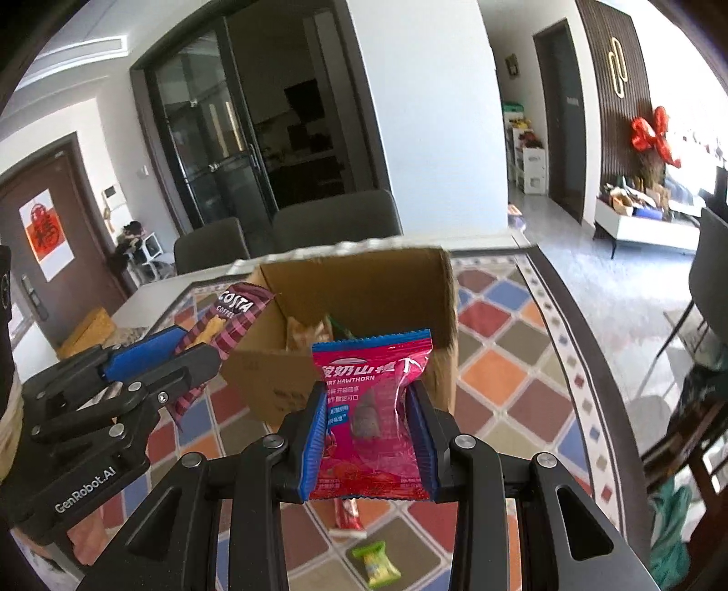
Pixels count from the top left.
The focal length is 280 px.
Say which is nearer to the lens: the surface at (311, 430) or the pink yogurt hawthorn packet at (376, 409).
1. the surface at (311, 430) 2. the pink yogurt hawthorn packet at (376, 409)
1
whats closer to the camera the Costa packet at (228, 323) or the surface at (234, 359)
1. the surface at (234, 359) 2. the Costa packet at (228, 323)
2
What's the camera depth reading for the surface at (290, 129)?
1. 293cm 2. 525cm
1
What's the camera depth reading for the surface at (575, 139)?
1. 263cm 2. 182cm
2
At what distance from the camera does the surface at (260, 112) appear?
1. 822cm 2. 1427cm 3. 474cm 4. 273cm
4
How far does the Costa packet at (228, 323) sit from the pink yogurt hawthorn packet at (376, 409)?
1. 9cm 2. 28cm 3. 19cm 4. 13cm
1
